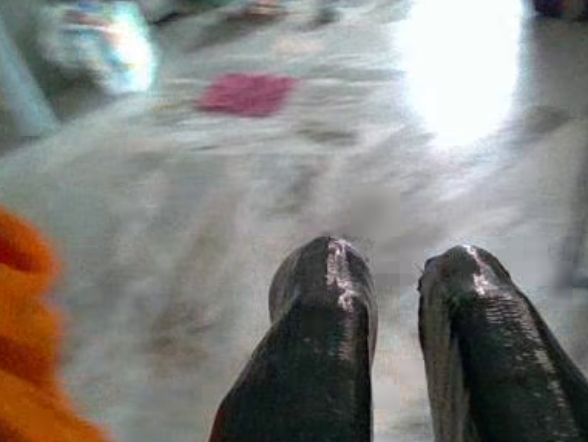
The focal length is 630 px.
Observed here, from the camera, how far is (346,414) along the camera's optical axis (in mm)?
62

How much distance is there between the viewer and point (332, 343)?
0.070m

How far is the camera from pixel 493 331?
0.067 meters

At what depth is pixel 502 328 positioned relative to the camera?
67 millimetres

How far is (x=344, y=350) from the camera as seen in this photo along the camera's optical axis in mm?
70

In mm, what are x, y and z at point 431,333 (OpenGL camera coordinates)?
(18, -14, -78)

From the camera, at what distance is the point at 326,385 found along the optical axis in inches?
2.53

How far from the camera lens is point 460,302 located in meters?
0.071

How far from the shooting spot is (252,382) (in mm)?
67

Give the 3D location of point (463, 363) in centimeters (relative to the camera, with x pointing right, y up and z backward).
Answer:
(1.8, -1.5, -6.5)

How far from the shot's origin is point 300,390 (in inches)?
2.47

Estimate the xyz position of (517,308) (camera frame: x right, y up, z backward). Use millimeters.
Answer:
(26, -10, -71)
